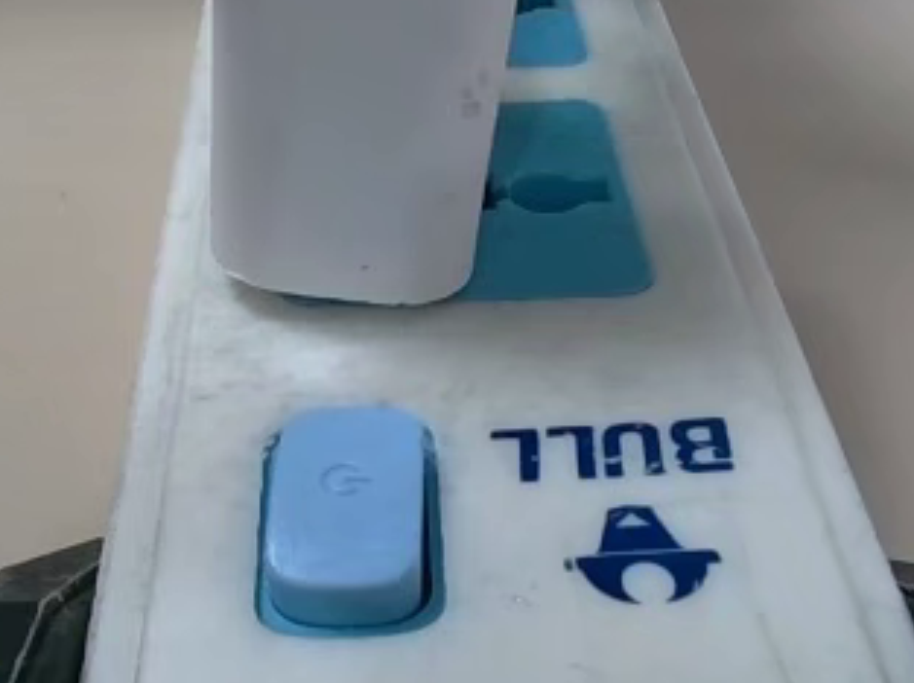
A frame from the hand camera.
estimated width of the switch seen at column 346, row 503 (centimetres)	1
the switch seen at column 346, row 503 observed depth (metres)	0.08
